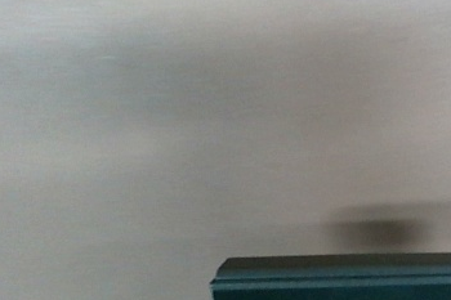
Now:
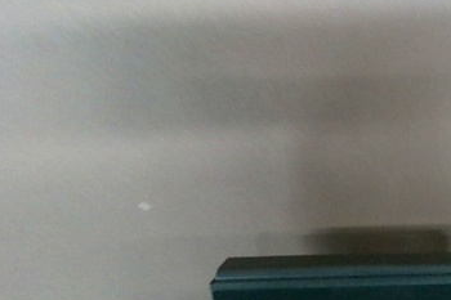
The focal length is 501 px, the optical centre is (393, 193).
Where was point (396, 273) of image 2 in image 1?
moved
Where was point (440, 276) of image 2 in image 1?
moved
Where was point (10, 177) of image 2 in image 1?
out of view
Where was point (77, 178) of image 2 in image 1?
out of view
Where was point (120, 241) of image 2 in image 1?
out of view
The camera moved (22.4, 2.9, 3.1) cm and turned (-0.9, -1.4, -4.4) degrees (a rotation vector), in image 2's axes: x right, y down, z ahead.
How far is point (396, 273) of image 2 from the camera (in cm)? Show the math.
Match in image 1: it moved, so can't triangulate
Depth by eye ≈ 12.4 cm
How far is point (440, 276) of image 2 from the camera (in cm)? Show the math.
Match in image 1: it moved, so can't triangulate
Depth by eye ≈ 12.3 cm
